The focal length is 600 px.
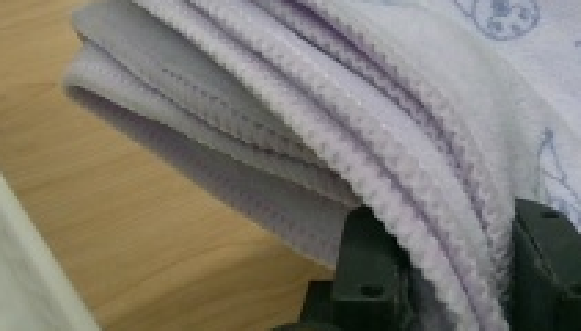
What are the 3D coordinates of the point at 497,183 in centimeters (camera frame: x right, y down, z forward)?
(3.4, 0.3, 9.4)

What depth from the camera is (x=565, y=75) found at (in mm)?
163

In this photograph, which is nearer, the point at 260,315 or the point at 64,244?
the point at 260,315

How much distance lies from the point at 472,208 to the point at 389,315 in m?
0.026

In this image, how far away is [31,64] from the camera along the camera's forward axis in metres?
0.369

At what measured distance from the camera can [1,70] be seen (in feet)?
1.197

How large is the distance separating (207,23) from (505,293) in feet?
0.213

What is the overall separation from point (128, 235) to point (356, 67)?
0.206m

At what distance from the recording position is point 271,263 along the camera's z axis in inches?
10.60

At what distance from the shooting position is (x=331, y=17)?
0.328ft

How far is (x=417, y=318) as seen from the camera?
0.090m

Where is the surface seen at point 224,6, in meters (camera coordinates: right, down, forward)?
(-0.010, -0.025, 0.102)

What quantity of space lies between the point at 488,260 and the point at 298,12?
0.170ft

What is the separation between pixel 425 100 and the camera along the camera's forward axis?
3.69 inches

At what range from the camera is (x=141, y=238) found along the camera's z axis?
0.918 ft

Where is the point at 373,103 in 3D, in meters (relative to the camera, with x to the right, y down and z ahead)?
(0.013, -0.010, 0.093)

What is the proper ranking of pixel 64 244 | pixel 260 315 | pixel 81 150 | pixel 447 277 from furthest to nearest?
pixel 81 150
pixel 64 244
pixel 260 315
pixel 447 277

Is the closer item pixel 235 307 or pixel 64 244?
pixel 235 307

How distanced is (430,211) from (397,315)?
18 millimetres

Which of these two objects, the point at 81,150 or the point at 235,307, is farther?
the point at 81,150

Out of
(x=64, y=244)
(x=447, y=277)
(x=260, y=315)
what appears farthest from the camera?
(x=64, y=244)

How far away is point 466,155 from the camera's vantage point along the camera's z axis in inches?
3.62
